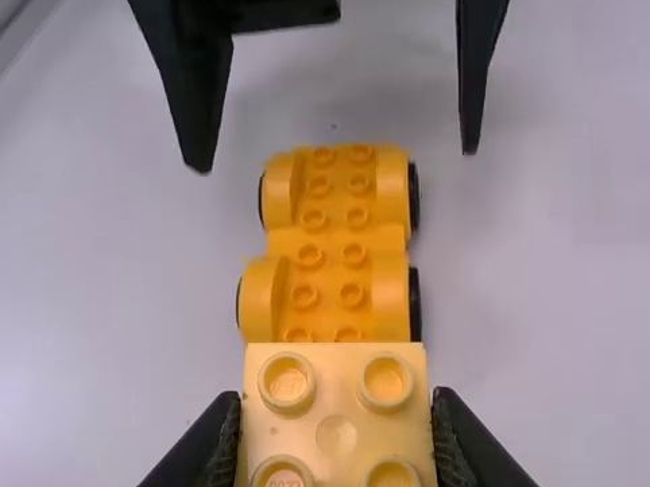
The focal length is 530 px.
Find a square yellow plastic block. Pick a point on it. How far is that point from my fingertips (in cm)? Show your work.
Where the fingertips would meet: at (340, 420), depth ≈ 9.5 cm
Square yellow plastic block: at (336, 448), depth ≈ 8.8 cm
Ahead = object depth - fingertip depth = 8.8 - 9.5 = -0.7 cm
Right of the fingertips ≈ -0.1 cm
Down from the fingertips ≈ 0.2 cm
Total distance = √(ahead² + right² + down²) = √((-0.7)² + (-0.1)² + 0.2²) = 0.7 cm
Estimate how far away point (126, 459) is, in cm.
17.8
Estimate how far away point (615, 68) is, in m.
0.25
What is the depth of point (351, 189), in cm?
20.0
